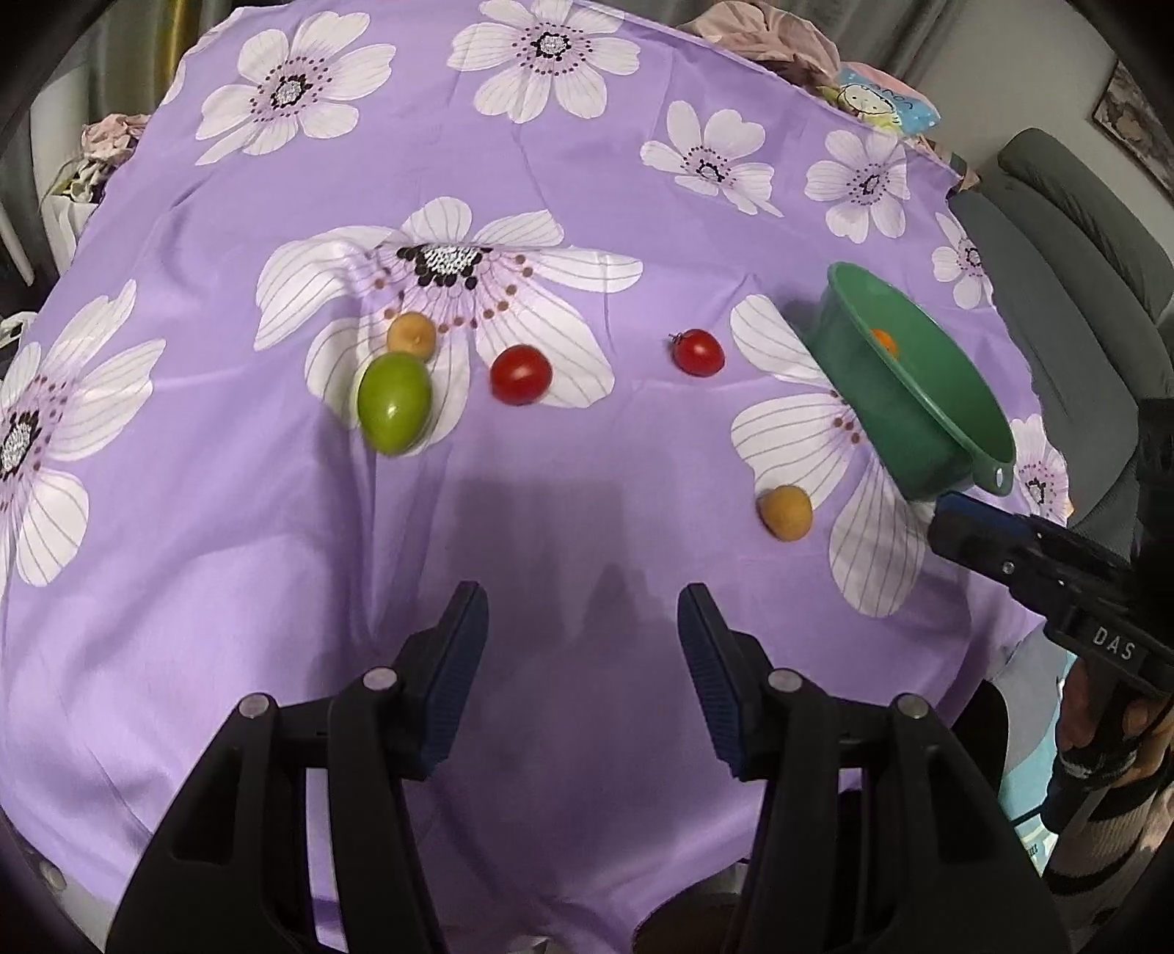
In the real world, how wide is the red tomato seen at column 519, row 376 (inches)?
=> Approx. 1.1 in.
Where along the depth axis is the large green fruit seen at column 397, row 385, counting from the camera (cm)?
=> Approx. 16.4 cm.
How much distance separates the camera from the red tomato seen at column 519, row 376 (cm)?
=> Approx. 20.0 cm.
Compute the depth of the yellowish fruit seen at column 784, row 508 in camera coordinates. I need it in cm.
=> Approx. 20.2 cm.
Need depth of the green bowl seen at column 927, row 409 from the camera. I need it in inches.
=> Approx. 7.7 in.
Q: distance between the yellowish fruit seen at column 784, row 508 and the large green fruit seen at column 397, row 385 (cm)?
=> Approx. 18.1 cm.
